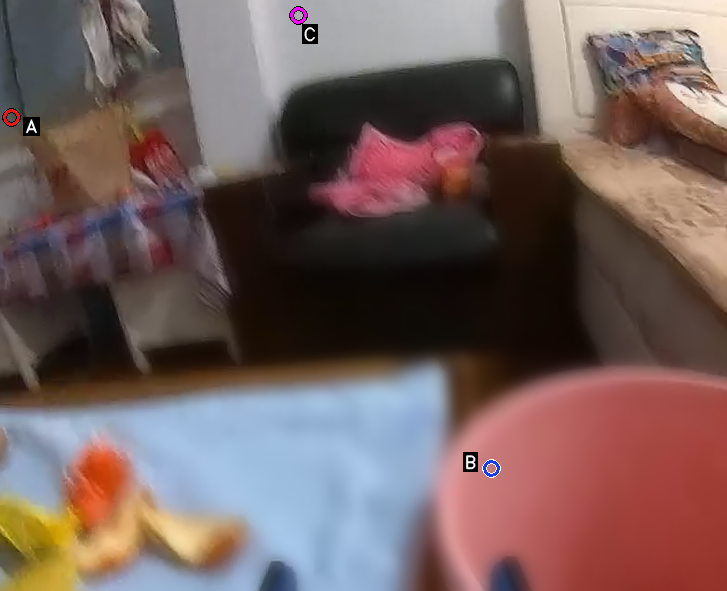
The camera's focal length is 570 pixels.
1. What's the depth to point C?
Roughly 75.4 inches.
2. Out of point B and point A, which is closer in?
Point B is nearer.
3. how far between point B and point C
I'd say 79.5 inches.
